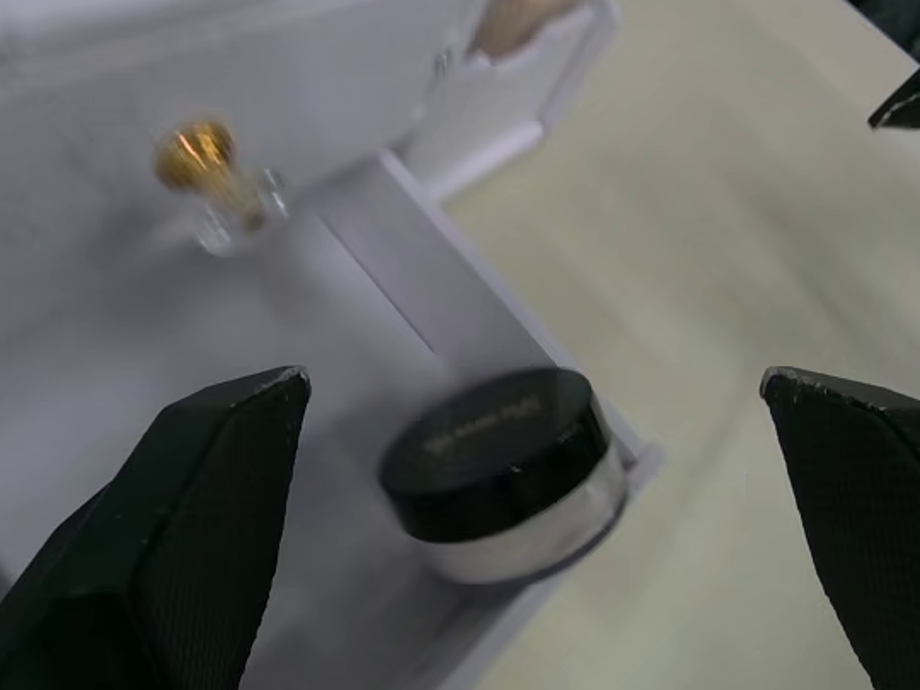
**Question:** If a robot that mixes up left and right were told to grab the one on the left in this view, which of the drawer knob or the round compact would it grab?
**Answer:** the round compact

**Question:** If this shot were printed on clear film and looked at from the front, would the round compact appear on the right or left of the drawer knob?
**Answer:** right

**Question:** If y grows downward from the top of the photo, does the round compact have a bigger y than the drawer knob?
**Answer:** yes

